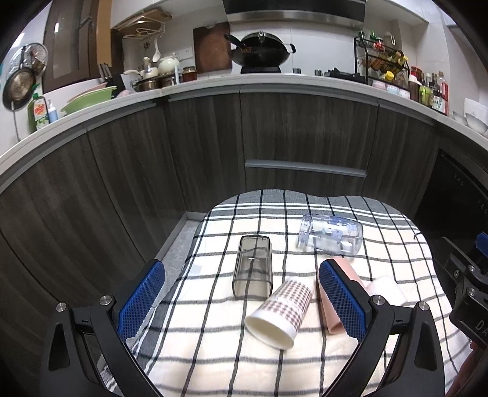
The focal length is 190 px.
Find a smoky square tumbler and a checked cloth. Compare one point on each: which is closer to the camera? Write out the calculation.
Smoky square tumbler: at (253, 270), depth ≈ 25.6 cm
Checked cloth: at (213, 360), depth ≈ 19.3 cm
Depths: 19.3 < 25.6
Closer: checked cloth
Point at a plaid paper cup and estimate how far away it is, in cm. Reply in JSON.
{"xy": [282, 310], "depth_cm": 19.8}
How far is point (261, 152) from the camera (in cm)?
80.1
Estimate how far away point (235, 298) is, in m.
0.28
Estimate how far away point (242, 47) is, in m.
0.62
